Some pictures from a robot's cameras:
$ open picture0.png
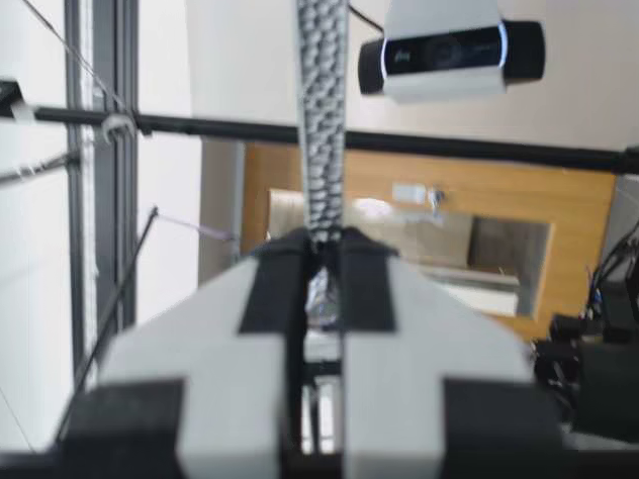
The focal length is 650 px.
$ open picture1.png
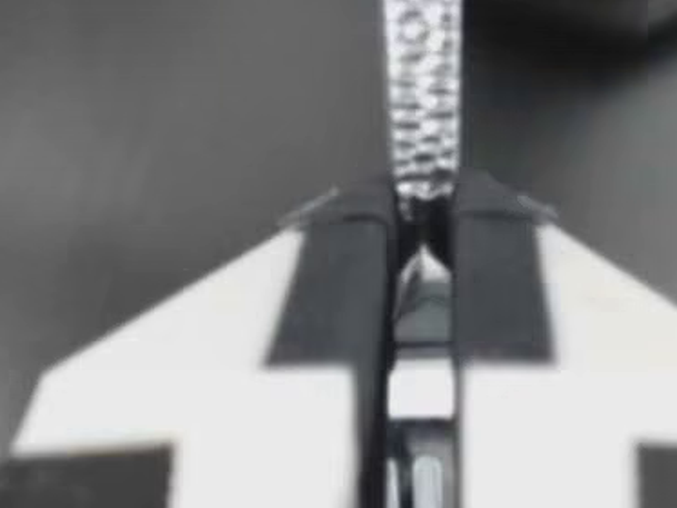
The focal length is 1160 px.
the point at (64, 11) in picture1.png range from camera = 0.52 meters
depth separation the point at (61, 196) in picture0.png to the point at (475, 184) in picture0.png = 0.60 meters
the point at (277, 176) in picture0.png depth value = 4.30 meters
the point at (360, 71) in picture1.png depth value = 0.52 meters
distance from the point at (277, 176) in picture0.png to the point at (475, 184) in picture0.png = 1.29 meters
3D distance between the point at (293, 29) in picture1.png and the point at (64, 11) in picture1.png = 0.10 meters
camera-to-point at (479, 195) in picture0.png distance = 4.08 meters
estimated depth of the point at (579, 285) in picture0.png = 4.17 meters
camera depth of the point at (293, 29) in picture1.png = 0.53 meters
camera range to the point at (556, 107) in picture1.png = 0.52 meters
